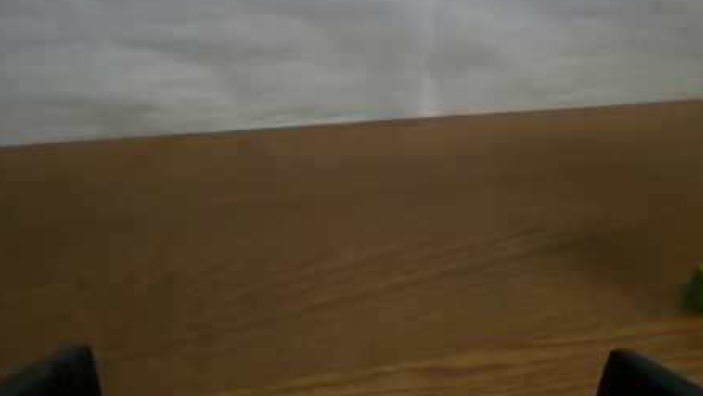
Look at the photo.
how far away is point (299, 289) from the camera in this shot around 0.385 m
Compute the norm of the vector from point (421, 140) to point (20, 225). around 0.420 m
How far away does point (421, 140) sit from the point where this was shot? around 0.618 m
